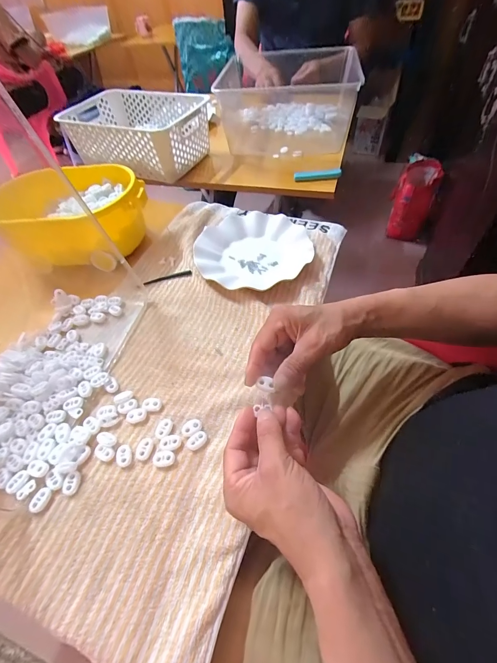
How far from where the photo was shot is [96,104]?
0.745 m

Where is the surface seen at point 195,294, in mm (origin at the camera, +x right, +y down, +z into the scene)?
(-79, -55, 460)

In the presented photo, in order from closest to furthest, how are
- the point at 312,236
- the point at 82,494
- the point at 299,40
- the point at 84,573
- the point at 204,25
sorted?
the point at 84,573 < the point at 82,494 < the point at 312,236 < the point at 204,25 < the point at 299,40

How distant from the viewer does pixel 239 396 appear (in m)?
0.353

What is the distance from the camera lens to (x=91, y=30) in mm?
1820

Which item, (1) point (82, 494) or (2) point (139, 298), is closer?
(1) point (82, 494)

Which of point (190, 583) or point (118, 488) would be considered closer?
point (190, 583)

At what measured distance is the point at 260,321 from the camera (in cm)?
42.3

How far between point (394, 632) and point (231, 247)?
1.573ft

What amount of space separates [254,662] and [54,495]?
0.760ft

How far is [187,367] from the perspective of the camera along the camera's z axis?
0.386 metres

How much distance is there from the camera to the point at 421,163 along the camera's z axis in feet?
3.970

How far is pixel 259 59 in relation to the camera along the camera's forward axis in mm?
971

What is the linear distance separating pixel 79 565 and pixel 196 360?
0.735ft

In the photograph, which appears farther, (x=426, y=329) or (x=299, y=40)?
(x=299, y=40)

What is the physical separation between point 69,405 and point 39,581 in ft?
0.526

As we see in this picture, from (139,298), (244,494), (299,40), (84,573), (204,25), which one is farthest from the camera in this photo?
(299,40)

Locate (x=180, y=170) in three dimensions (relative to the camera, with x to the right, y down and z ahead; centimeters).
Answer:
(-14.9, -35.5, 67.6)

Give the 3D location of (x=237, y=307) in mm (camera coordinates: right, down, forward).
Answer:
(-16, -35, 437)

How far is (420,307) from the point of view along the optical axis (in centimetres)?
33.6

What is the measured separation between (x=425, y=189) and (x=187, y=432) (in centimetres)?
124.7

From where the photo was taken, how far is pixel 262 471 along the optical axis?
23.4 cm

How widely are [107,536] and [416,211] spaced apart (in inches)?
53.87
